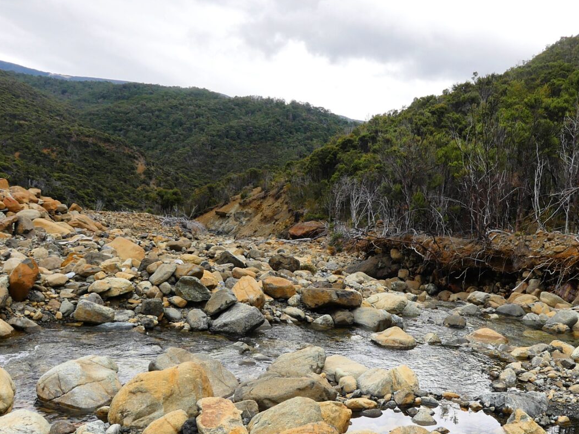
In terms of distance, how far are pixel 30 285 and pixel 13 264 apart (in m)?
0.95

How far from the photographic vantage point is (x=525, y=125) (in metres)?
21.7

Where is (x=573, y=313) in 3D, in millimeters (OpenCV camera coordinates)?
(5920, 2011, 9494)

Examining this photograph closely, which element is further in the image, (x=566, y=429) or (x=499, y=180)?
(x=499, y=180)

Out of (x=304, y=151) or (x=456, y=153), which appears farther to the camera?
(x=304, y=151)

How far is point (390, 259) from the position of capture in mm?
18165

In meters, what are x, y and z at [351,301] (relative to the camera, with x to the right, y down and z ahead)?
(1.49, 1.86, 11.06)

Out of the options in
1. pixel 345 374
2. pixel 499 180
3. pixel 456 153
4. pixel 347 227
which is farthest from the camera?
pixel 347 227

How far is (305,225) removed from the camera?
119ft

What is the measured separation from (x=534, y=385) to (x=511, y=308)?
5.62m

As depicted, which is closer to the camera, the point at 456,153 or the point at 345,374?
the point at 345,374

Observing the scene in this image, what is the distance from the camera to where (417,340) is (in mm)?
9085

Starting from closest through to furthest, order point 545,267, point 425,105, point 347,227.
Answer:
point 545,267 < point 347,227 < point 425,105

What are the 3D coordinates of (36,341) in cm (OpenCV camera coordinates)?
(-358, 190, 862)

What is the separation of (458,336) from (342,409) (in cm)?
506

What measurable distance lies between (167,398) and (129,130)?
77222 millimetres

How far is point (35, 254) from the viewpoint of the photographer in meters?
12.5

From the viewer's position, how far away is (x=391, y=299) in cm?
1200

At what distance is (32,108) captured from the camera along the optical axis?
60496 millimetres

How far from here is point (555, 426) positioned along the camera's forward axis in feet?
16.0

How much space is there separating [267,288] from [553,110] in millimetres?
16155

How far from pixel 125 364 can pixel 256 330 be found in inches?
113

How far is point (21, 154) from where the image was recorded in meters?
48.5
